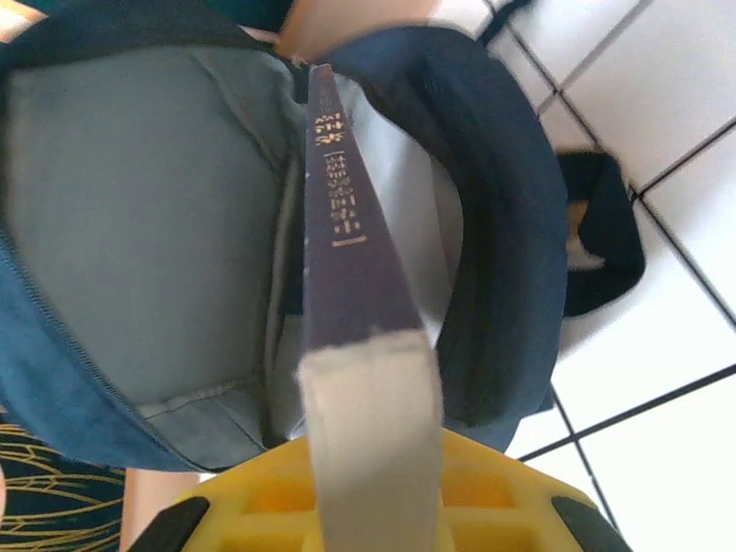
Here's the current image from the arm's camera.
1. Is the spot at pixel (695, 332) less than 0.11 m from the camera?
No.
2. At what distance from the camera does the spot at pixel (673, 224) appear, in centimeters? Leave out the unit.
23.4
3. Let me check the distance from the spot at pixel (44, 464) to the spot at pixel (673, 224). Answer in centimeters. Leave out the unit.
91.6
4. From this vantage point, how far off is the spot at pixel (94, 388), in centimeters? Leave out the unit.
21.6
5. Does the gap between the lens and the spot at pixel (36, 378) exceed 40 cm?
No.
